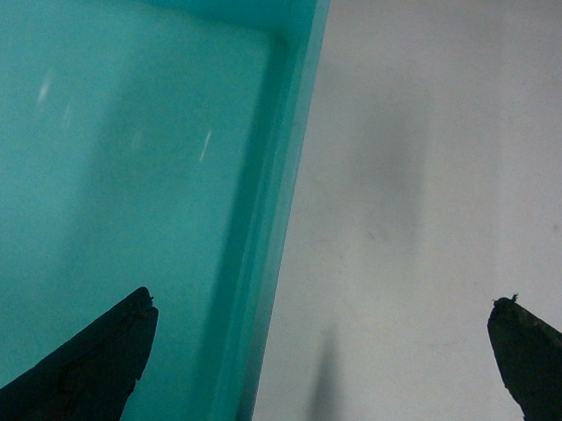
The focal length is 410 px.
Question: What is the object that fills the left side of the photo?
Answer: a teal, tray-like object with a rim

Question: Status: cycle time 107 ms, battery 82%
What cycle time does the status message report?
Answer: 107 ms

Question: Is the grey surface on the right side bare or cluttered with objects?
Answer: The grey surface is bare, with no objects resting on it.

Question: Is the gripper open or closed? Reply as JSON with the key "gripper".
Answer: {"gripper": "open"}

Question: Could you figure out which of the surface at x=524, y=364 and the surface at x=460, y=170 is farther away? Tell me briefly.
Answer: It's the surface at x=460, y=170.

